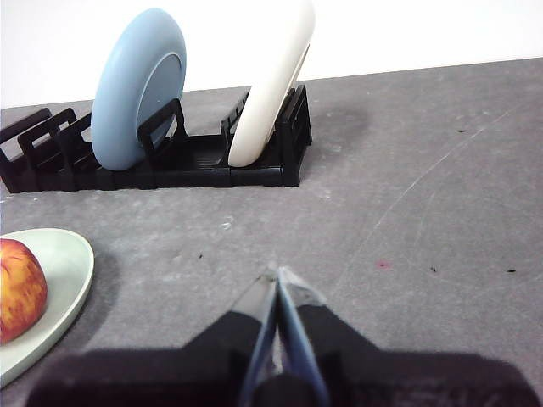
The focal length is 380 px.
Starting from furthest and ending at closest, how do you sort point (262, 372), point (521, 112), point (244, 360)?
point (521, 112)
point (262, 372)
point (244, 360)

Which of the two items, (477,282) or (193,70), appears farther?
(193,70)

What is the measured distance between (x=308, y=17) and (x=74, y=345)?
33.6 cm

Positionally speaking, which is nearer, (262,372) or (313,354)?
(313,354)

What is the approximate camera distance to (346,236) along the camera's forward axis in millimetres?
341

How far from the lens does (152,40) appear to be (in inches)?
15.42

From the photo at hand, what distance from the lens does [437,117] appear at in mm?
520

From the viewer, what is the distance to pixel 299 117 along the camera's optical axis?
454mm

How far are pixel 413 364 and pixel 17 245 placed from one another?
32.3cm

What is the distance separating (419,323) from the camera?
25.4 centimetres

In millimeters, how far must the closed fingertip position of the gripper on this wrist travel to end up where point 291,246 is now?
208

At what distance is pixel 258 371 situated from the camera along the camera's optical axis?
0.09 m

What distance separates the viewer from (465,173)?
0.40m

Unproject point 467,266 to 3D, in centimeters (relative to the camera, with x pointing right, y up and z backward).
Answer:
(14.2, -4.9, -28.9)

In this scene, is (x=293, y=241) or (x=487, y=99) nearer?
(x=293, y=241)

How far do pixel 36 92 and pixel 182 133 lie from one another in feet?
1.92

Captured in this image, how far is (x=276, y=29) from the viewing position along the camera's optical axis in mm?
340

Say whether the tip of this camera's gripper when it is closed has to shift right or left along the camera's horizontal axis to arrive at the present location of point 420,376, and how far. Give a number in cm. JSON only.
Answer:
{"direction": "right", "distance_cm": 2.0}

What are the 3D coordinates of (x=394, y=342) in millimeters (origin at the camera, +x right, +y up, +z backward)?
(74, -89, -245)

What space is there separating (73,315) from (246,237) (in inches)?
5.99

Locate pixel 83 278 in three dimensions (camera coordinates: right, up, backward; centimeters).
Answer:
(-16.9, -6.7, -33.4)

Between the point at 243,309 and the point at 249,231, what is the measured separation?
27.3 centimetres

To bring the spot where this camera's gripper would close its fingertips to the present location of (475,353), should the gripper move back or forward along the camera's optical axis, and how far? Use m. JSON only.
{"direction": "forward", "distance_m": 0.097}

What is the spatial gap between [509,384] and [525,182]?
0.37 m

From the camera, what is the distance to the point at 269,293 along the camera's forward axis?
0.11 m

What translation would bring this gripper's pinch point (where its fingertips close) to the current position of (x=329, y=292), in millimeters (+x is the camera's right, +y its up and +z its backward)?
(39, -43, -155)

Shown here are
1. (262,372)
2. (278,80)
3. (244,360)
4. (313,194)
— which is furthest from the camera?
(313,194)
